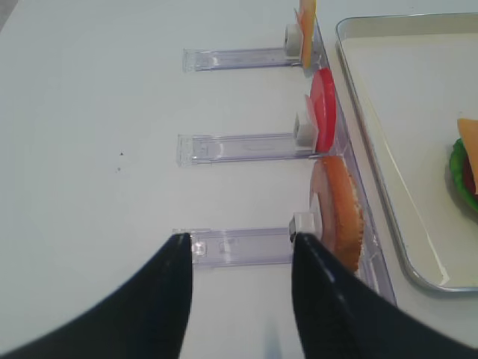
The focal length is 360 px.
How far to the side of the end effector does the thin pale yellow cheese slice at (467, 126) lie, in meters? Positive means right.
+0.215
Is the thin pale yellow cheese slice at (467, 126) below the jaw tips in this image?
no
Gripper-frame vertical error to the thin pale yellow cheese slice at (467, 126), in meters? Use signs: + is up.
-0.024
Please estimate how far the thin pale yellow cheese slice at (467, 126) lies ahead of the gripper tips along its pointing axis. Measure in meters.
0.231
